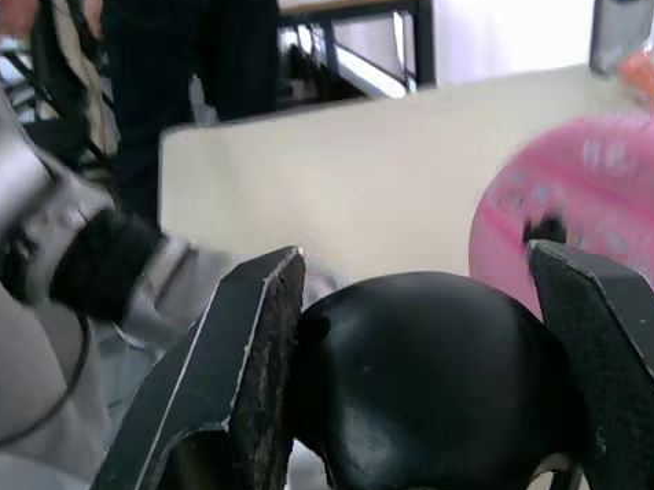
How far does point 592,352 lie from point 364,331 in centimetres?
3.1

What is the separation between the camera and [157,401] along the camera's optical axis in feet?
0.20

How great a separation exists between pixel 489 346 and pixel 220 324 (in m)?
0.04

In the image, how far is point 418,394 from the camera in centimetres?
6.9

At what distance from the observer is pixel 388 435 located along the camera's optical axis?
6.7 cm

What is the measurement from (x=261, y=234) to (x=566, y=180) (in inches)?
11.95

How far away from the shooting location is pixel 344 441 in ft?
0.23

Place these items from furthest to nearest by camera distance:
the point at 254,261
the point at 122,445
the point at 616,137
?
the point at 616,137 → the point at 254,261 → the point at 122,445

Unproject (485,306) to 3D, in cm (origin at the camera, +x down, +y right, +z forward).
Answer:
(0.9, 2.4, 8.1)

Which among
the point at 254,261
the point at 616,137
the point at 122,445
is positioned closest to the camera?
the point at 122,445

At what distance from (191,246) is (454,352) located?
0.26 metres

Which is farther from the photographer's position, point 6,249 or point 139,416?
point 6,249

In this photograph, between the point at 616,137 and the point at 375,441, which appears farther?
the point at 616,137

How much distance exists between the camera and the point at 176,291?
0.30m

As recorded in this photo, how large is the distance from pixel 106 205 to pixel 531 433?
28.3 centimetres

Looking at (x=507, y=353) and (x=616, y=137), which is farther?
(x=616, y=137)

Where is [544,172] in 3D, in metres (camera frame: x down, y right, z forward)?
(-0.041, 0.124, 0.296)

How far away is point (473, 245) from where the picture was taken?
1.019ft

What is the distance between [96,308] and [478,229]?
0.21 m

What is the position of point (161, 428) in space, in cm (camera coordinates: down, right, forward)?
(1.9, -1.7, 5.8)

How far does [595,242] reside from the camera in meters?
0.26

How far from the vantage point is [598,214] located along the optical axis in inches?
10.46

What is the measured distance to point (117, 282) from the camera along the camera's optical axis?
293 mm
